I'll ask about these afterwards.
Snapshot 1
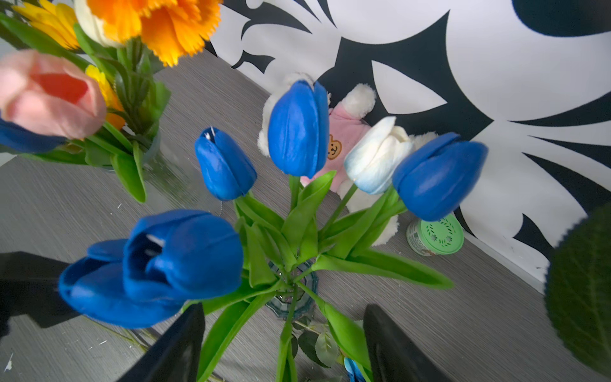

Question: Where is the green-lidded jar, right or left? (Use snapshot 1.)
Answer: right

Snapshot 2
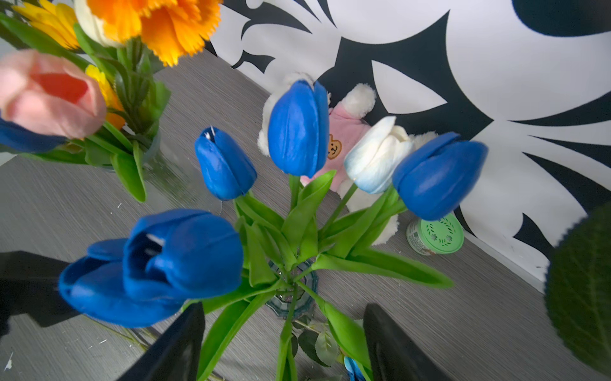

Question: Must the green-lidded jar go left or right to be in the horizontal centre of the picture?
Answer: left

